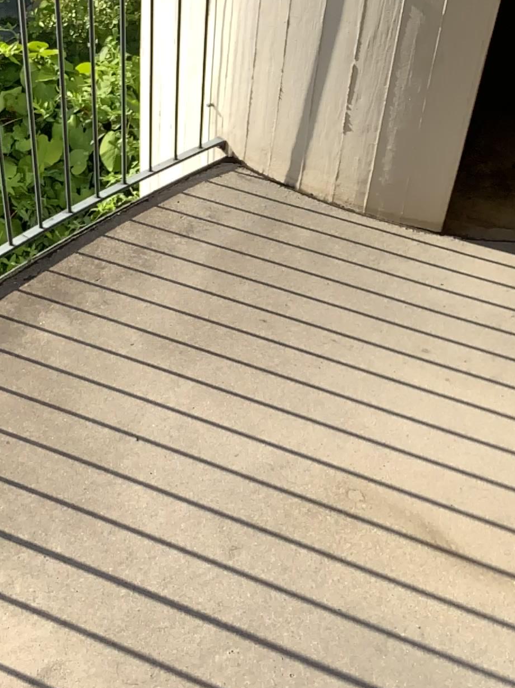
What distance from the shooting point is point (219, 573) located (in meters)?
1.79

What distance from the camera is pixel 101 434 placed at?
2.09 meters

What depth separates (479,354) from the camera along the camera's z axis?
2477 millimetres

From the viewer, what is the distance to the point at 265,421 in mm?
2172

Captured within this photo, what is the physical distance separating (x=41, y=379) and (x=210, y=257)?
739 mm

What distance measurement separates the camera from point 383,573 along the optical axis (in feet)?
6.02

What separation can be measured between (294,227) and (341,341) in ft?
1.98

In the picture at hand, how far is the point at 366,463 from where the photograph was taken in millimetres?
2091

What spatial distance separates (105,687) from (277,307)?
4.12ft

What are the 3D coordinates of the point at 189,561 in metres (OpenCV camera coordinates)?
(-0.14, 0.44, 1.81)

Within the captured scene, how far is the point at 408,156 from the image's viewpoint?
2.88 meters

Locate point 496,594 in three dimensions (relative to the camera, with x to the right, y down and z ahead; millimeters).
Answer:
(479, 501, 1825)

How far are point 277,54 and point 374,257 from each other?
29.1 inches

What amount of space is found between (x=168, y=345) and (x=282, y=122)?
105 centimetres

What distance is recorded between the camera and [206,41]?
3185mm

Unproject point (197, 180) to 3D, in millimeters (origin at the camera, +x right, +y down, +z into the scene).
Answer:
(-206, -560, 3107)

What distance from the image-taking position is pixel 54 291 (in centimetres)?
252
